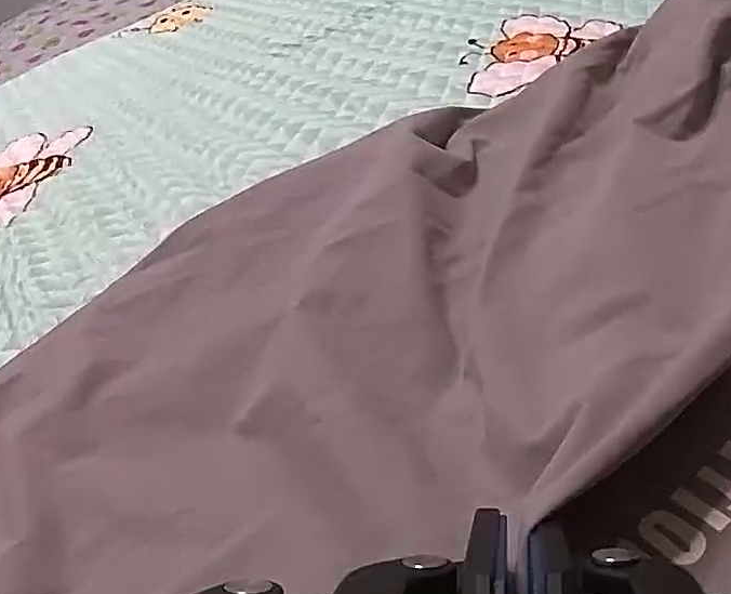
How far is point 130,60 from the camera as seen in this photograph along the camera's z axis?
739 millimetres

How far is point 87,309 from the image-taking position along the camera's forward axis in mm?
308

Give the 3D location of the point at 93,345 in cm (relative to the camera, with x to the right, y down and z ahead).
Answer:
(-10.2, 1.7, 28.4)

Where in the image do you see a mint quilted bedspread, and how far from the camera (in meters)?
[201,106], 0.540 meters

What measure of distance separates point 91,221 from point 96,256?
1.81 inches

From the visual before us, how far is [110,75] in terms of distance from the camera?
0.708 meters

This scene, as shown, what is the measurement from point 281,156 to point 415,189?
141 mm

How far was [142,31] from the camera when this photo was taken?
2.765 feet

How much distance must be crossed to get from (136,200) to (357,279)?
21.4 cm

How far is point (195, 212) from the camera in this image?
38.9cm

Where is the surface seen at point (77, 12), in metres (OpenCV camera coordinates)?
(-0.471, -0.446, 1.156)

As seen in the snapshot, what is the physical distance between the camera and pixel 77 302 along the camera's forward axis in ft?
1.132

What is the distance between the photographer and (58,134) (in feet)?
1.937

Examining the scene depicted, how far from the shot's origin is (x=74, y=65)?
0.806 meters
